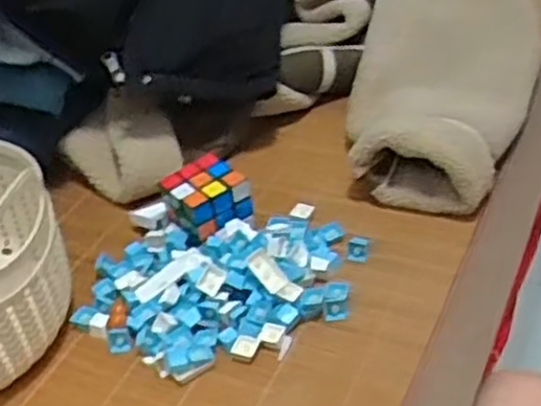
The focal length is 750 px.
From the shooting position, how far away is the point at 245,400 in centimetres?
56.4

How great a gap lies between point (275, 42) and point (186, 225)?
270 mm

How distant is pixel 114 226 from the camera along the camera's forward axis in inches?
29.35

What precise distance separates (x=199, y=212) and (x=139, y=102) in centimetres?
17.3

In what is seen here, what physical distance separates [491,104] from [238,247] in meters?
0.321

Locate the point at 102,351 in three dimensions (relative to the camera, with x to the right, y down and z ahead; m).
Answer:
(-0.137, 0.121, 0.617)

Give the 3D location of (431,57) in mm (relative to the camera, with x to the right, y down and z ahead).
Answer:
(179, -162, 835)

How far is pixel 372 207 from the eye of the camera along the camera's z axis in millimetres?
713

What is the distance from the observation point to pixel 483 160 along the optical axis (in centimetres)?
69.1

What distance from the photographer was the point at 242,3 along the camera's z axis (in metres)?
0.815

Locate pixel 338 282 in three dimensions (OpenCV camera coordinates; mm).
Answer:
(58, 67, 633)

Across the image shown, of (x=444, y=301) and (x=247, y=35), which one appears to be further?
(x=247, y=35)

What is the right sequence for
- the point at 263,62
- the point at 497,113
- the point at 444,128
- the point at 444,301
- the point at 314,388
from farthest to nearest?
the point at 263,62 > the point at 497,113 > the point at 444,128 > the point at 444,301 > the point at 314,388

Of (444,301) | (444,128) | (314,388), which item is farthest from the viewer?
(444,128)

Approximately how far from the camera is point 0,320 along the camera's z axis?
1.805 feet

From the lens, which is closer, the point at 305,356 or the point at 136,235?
the point at 305,356

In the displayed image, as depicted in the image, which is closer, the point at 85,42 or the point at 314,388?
the point at 314,388

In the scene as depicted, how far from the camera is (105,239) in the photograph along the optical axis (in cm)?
73.2

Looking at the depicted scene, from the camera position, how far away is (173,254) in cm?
67.8

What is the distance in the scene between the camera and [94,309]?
0.645m

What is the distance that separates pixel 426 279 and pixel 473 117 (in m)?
0.191

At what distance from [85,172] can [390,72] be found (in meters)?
0.341

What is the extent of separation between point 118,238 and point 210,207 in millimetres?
118
